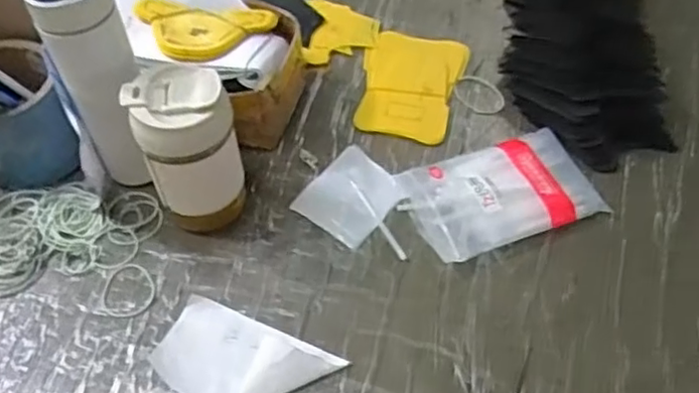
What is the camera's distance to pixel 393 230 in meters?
0.64

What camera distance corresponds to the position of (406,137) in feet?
2.29

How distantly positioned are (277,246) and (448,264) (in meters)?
0.16

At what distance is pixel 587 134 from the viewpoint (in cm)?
66.7

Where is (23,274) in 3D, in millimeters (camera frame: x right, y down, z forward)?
(-299, 72, 610)

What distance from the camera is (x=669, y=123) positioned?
692 mm

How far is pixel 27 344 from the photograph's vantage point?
1.880 feet

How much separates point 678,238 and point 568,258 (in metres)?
0.11

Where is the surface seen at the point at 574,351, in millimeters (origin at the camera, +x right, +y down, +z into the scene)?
(191, 131, 565)

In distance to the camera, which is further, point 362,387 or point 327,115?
point 327,115

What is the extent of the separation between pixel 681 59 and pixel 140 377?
0.65 meters

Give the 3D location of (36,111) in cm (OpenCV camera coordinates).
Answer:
(-28.1, -7.7, 59.9)

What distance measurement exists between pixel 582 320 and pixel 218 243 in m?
0.34

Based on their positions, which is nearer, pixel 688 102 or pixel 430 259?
pixel 430 259

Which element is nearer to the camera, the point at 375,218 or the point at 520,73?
the point at 375,218

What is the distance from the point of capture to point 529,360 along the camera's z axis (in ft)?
1.84

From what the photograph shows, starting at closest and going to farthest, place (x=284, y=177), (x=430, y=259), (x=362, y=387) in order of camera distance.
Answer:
1. (x=362, y=387)
2. (x=430, y=259)
3. (x=284, y=177)

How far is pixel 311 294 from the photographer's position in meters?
0.60

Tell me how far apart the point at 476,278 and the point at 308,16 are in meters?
0.39

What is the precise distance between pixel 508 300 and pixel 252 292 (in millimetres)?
229

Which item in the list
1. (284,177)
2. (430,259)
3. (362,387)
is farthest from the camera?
(284,177)

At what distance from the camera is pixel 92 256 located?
62.3cm

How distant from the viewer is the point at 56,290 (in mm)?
603
